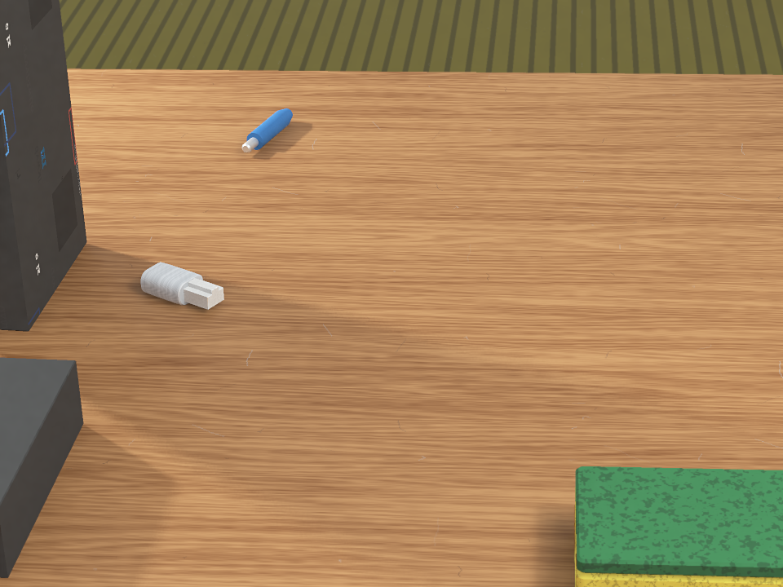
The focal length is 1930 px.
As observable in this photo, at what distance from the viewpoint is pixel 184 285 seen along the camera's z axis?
0.902m

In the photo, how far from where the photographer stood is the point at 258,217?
3.241ft

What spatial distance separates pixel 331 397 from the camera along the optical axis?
83.0 cm

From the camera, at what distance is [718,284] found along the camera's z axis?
910 mm

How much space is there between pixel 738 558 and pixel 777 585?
17mm

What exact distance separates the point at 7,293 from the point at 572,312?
0.259 metres

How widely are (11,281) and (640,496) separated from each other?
1.058ft

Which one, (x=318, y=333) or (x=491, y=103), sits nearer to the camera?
(x=318, y=333)

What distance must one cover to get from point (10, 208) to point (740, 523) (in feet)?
1.177

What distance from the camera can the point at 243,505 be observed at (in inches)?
29.91

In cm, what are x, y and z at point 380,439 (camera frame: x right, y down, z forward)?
(-0.5, 6.0, 80.0)

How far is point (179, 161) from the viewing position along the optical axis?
1.052 meters

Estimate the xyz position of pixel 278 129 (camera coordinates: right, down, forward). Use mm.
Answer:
(-63, -92, 1073)

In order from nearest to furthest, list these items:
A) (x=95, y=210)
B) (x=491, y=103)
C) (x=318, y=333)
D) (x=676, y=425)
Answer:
(x=676, y=425), (x=318, y=333), (x=95, y=210), (x=491, y=103)

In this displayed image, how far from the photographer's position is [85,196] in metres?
1.016

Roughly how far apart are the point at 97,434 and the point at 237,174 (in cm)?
26.1

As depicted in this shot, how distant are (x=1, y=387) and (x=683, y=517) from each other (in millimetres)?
281

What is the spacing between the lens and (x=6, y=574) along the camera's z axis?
72.1 cm

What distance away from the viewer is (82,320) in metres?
0.896

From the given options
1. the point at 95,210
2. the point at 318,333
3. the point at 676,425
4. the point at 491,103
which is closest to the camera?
the point at 676,425

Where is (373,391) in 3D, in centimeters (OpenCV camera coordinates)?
(-0.8, 4.3, 83.3)

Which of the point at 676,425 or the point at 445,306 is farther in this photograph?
the point at 445,306
